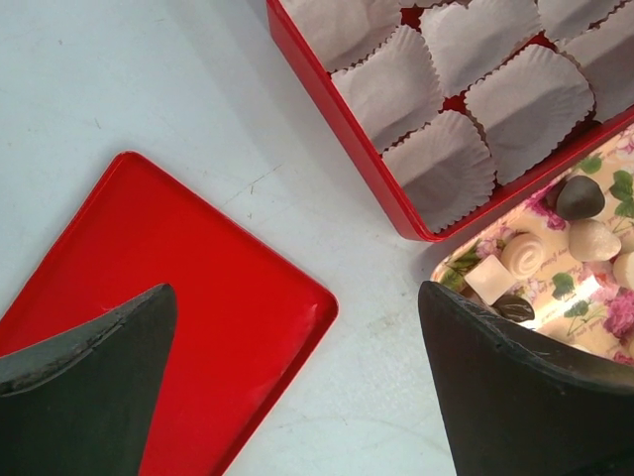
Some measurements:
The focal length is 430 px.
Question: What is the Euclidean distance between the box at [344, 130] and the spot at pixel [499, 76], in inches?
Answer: roughly 4.8 in

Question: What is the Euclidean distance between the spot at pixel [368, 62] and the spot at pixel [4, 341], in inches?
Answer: roughly 13.5 in

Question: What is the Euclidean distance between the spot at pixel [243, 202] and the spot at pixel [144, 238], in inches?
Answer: roughly 3.1 in

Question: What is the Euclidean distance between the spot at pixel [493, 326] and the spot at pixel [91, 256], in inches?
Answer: roughly 11.9 in

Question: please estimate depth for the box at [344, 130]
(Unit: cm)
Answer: roughly 28.7 cm

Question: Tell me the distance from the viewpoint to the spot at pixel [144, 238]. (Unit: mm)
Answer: roughly 316 mm

